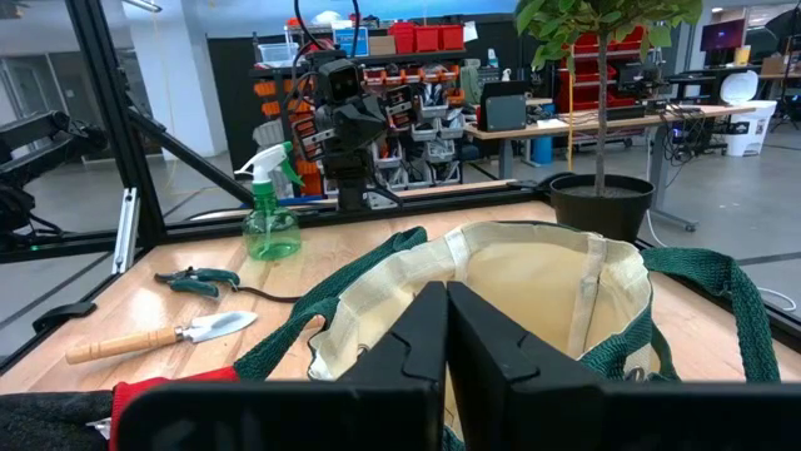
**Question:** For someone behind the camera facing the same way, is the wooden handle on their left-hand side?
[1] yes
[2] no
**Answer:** 1

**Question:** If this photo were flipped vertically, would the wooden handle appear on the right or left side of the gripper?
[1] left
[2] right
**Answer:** 1

